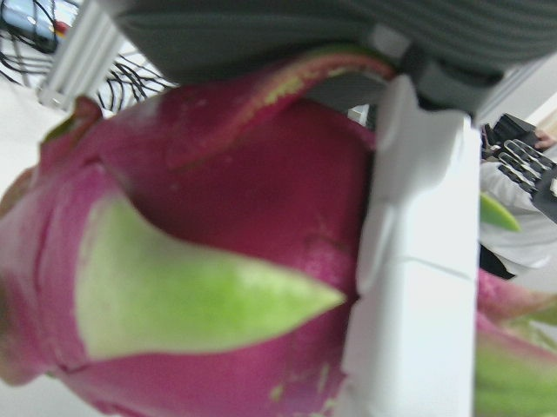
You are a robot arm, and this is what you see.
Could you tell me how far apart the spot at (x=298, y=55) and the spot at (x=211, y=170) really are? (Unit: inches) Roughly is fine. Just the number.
1
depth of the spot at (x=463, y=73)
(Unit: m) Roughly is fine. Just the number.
0.07
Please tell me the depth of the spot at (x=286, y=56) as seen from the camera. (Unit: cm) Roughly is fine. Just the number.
8
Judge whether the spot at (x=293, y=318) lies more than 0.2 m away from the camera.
no
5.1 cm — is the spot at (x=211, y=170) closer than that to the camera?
no
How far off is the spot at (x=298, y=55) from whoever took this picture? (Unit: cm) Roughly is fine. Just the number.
8
